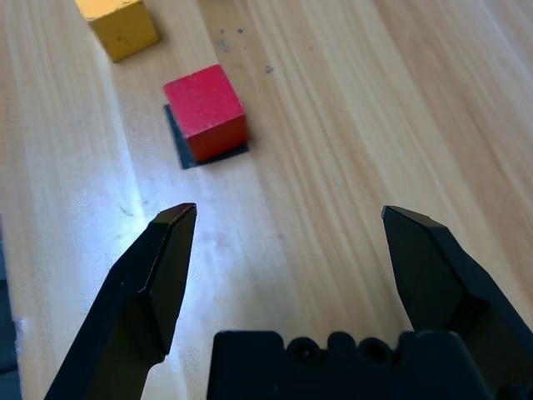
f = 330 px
The span of the red block at (x=208, y=110) from edge to edge is 3.9cm.
